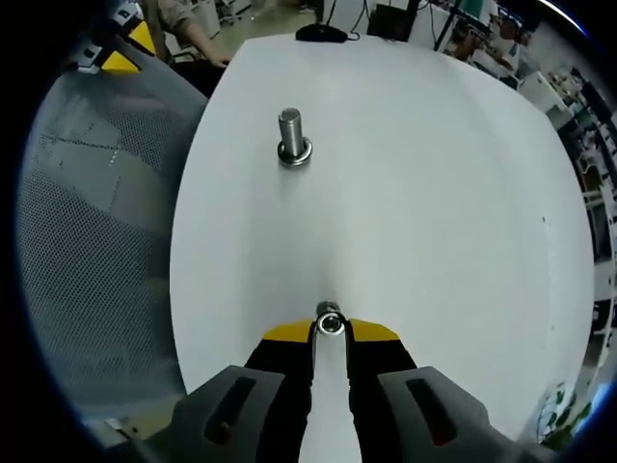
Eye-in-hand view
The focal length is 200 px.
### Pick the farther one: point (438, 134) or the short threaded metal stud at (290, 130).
Point (438, 134).

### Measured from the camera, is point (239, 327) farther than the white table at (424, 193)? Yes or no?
No.

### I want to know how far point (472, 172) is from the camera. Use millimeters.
227 mm.

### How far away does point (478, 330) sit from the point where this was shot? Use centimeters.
17.5 cm.

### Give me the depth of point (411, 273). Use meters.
0.191 m.

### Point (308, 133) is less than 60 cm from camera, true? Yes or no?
Yes.

